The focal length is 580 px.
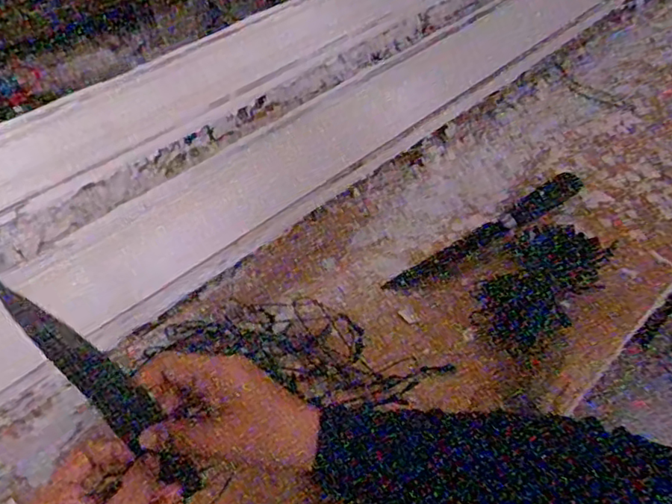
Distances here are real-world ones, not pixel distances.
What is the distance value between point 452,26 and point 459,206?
39.3cm

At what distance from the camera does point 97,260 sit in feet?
2.024

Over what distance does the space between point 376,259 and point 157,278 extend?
0.249 metres

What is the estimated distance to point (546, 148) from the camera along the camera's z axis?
27.32 inches

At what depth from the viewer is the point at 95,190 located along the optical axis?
60.6 cm

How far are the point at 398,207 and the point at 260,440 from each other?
294mm

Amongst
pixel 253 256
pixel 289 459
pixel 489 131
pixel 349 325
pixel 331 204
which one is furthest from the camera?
pixel 489 131

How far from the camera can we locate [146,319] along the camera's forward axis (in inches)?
20.90

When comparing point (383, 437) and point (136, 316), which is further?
point (136, 316)

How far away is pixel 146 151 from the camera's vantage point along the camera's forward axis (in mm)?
634

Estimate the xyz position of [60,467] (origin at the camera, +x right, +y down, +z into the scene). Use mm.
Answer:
(-209, 163, 442)

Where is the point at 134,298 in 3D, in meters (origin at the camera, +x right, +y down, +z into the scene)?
(-0.221, 0.051, 0.637)

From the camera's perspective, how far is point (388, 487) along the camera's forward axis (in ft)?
1.423

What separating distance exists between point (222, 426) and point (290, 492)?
72 millimetres

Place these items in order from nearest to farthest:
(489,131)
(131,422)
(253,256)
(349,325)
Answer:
(131,422)
(349,325)
(253,256)
(489,131)

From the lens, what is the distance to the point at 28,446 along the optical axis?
45.3 centimetres

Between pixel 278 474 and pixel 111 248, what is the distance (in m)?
0.324

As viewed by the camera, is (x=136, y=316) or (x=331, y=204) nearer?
(x=136, y=316)

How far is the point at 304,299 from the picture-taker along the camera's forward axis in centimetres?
54.1

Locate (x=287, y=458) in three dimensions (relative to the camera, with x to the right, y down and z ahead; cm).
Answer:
(-3.6, 15.6, 44.1)

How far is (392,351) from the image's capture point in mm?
507

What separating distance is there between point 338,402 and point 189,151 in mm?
349

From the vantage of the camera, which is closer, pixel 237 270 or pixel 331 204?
pixel 237 270
